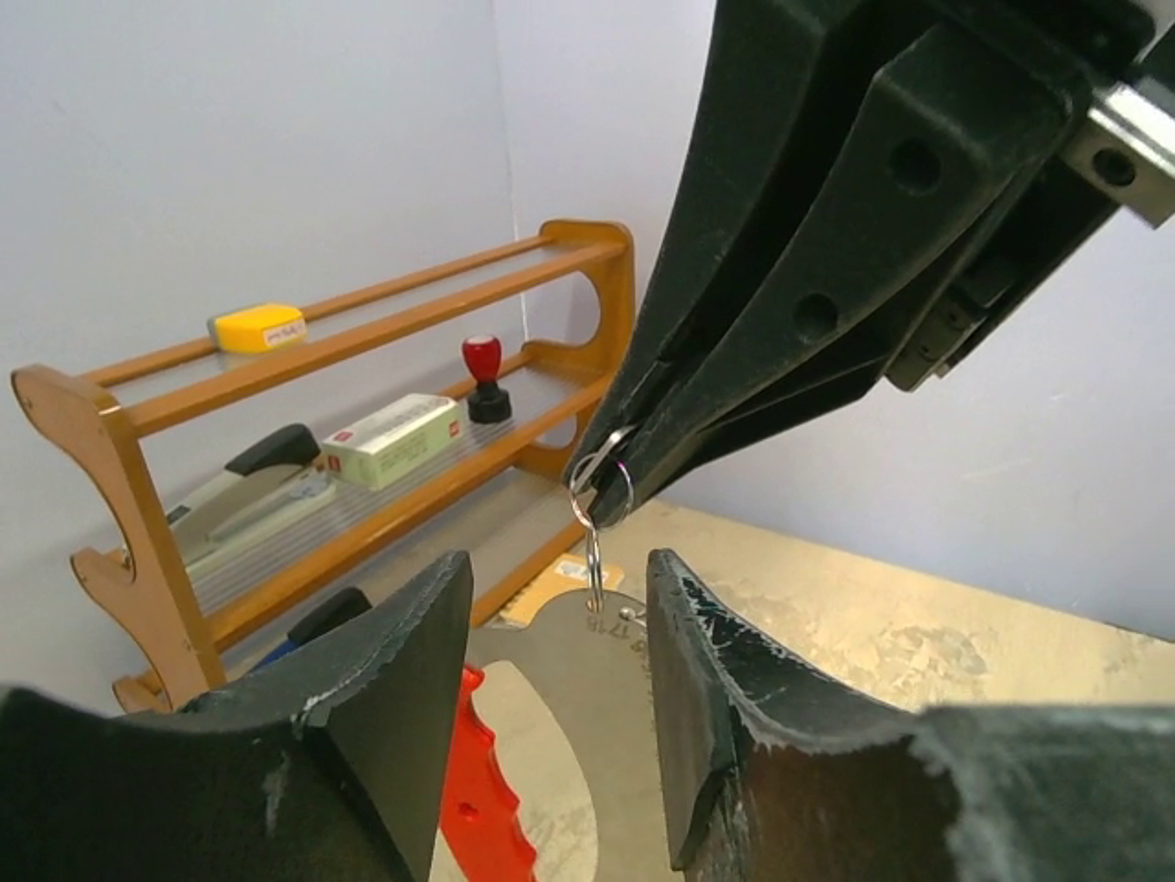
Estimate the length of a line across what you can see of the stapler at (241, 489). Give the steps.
Actual size ≈ 5.9 cm
Edge pixels: (226, 464), (269, 536)
Apparent size = √((269 − 226)² + (536 − 464)²) = 84 px
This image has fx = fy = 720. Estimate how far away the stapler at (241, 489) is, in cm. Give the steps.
Distance = focal length × actual size / apparent size = 720 × 5.9 / 84 = 50.6 cm
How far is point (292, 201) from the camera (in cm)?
61.3
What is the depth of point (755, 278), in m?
0.135
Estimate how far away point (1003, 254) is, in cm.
13.5
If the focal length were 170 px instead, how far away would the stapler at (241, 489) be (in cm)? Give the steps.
Distance = focal length × actual size / apparent size = 170 × 5.9 / 84 = 11.9 cm
